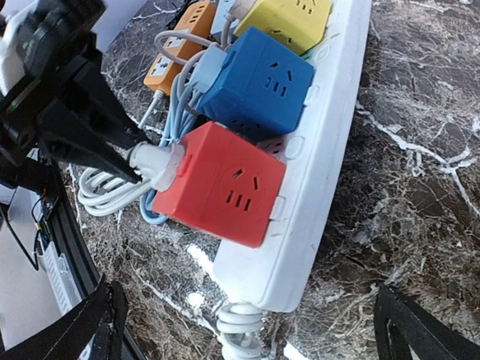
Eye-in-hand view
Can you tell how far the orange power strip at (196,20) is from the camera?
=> 0.37 meters.
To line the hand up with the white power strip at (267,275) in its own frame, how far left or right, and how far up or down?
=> Right: 0.01 meters and down: 0.04 meters.
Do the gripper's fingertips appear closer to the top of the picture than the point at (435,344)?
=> Yes.
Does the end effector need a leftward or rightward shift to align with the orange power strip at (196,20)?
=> Left.
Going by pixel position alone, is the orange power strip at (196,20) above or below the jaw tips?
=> Above.
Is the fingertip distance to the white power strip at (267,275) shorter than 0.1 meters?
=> Yes.
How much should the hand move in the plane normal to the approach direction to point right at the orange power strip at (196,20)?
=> Left: 0.09 meters and up: 0.12 meters.
